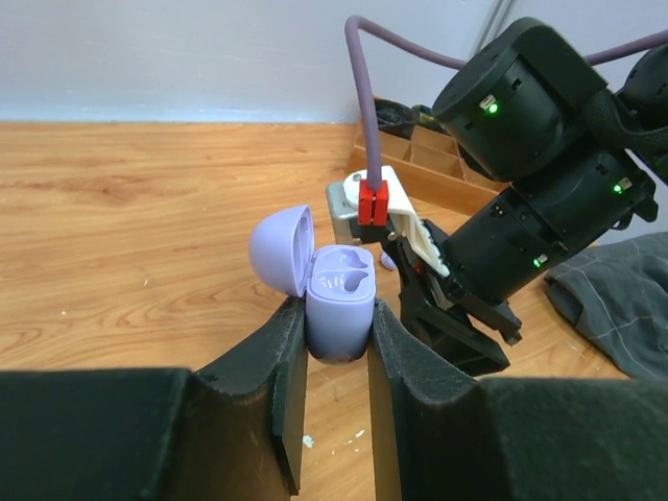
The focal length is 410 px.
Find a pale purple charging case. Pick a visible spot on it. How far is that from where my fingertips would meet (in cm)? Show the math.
Where the fingertips would meet: pixel (338, 305), depth ≈ 14.9 cm
Pale purple charging case: pixel (335, 276), depth ≈ 12.2 cm
Forward = object depth − fingertip depth = 12.2 − 14.9 = -2.7 cm
Right of the fingertips ≈ -0.1 cm
Down from the fingertips ≈ -1.2 cm
Straight-line distance = √(forward² + right² + down²) = √((-2.7)² + (-0.1)² + (-1.2)²) = 3.0 cm
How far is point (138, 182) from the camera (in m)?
0.455
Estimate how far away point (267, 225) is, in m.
0.118
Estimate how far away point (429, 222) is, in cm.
28.2
